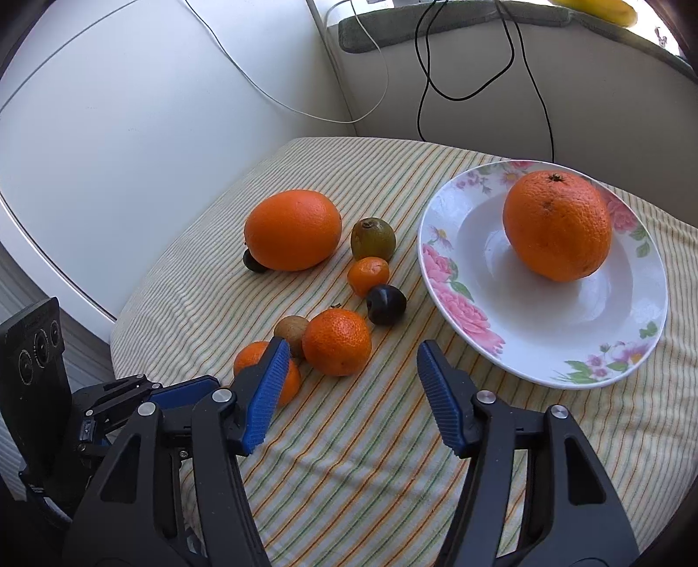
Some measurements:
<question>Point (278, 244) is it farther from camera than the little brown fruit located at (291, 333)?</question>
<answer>Yes.</answer>
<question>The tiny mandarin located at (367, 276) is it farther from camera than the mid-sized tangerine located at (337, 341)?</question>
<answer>Yes.</answer>
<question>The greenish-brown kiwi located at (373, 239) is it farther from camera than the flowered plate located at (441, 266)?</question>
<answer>Yes.</answer>
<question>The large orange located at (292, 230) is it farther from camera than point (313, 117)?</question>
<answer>No.</answer>
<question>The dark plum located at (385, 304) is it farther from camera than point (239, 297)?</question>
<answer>No.</answer>
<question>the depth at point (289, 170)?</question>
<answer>Maybe 348mm.</answer>
